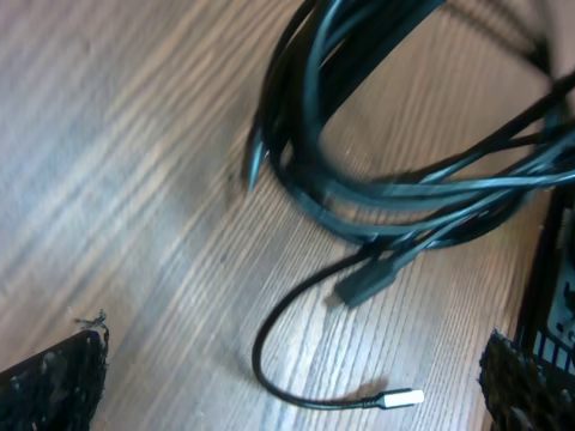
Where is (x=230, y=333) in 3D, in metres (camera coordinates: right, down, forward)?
(-0.034, 0.071, 0.234)

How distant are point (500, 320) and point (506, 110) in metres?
0.202

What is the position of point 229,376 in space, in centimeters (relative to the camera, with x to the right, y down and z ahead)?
(-3.4, 9.5, 23.0)

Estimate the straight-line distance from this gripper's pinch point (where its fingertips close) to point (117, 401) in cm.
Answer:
15.5

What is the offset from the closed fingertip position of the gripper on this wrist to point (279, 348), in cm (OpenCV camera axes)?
(-0.6, 5.0, 15.1)

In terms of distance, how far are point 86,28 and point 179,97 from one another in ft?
0.198

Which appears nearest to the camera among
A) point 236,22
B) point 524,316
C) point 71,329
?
point 71,329

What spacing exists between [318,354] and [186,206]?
0.129 meters

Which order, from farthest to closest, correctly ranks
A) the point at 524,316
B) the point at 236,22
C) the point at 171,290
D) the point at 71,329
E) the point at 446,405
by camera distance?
the point at 524,316
the point at 446,405
the point at 236,22
the point at 171,290
the point at 71,329

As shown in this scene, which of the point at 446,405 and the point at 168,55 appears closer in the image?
the point at 168,55

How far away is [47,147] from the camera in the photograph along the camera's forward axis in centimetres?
20.5

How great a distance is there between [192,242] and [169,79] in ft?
0.326

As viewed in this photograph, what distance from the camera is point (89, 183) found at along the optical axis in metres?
0.211

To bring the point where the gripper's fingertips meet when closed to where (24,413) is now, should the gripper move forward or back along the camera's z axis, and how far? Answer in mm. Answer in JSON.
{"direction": "back", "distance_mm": 25}

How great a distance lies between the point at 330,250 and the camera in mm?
271

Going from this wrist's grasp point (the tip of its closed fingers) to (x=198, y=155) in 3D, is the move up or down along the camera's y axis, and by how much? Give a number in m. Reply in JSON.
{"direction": "up", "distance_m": 0.071}

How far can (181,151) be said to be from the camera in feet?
0.769

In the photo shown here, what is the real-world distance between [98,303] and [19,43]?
14.2 cm

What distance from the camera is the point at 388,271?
28.8 centimetres

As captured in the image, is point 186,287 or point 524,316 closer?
point 186,287

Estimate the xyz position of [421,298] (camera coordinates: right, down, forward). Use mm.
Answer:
(104, 65, 301)

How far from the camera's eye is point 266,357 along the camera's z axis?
0.242 metres

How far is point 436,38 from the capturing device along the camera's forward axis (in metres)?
0.345

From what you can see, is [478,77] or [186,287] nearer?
[186,287]

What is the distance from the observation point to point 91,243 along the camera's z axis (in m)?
0.208

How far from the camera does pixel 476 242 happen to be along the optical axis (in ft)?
1.100

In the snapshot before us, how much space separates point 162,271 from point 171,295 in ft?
0.048
